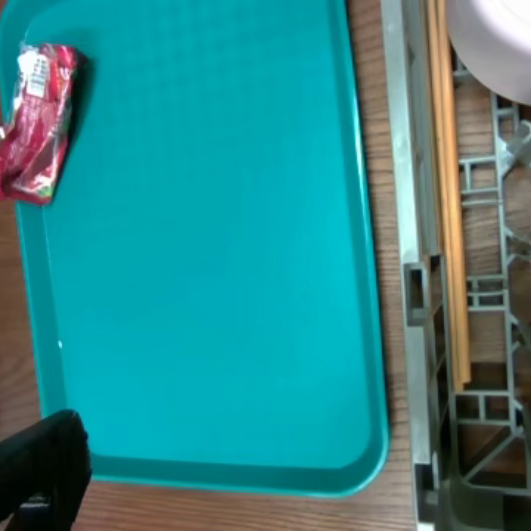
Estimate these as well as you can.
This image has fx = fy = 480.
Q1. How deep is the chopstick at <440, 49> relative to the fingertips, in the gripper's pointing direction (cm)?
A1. 22.8

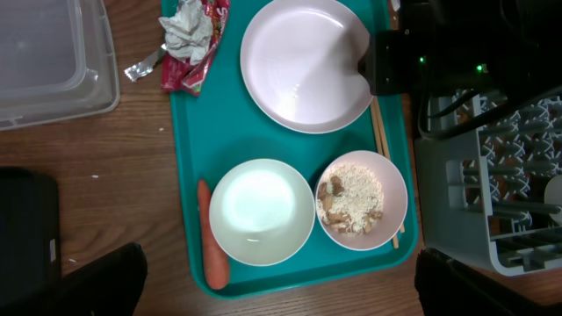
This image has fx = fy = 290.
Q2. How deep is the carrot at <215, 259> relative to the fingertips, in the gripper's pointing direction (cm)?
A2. 17.3

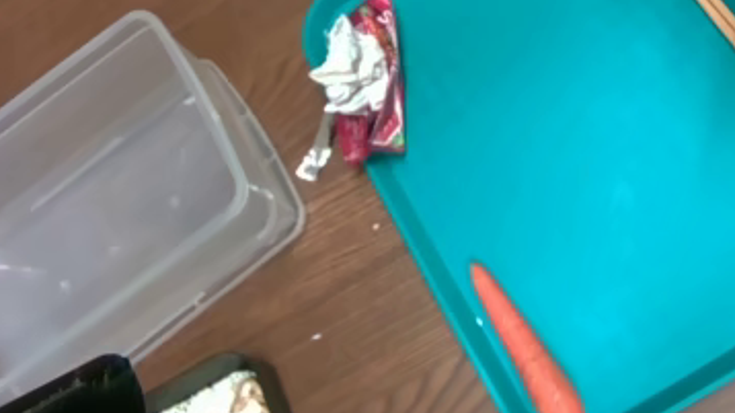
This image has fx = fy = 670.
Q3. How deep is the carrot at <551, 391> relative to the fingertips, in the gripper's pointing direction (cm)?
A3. 24.5

